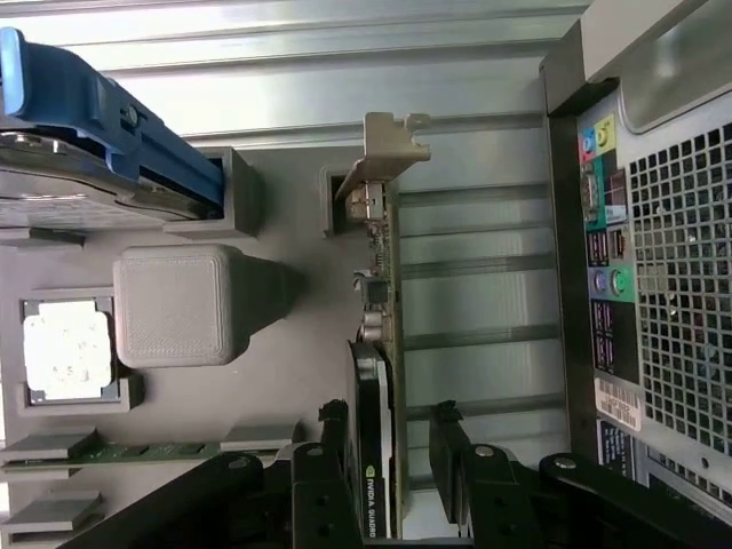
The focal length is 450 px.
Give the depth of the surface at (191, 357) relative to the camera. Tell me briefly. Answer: Roughly 10.2 centimeters.
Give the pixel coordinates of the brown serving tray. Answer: I can't tell, because I don't see any brown serving tray.
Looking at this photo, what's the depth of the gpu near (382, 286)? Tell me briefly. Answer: 16.9 centimeters from the camera.
